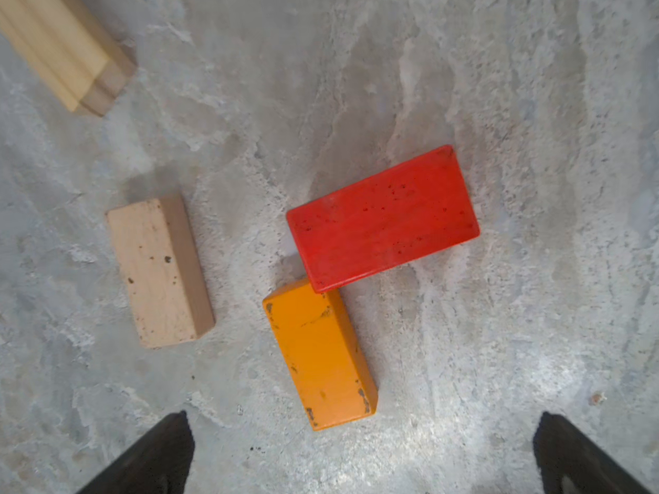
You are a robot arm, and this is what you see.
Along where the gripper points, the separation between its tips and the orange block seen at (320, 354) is 0.048 metres.
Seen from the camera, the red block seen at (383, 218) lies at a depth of 0.118 metres.
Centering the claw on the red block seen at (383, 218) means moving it 0.009 metres to the right and 0.038 metres up.
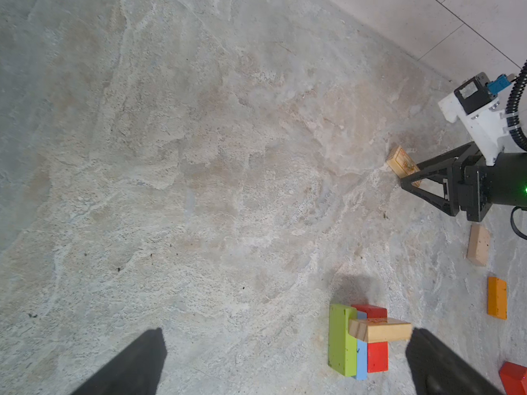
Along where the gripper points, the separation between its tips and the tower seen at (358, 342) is 0.118 metres.
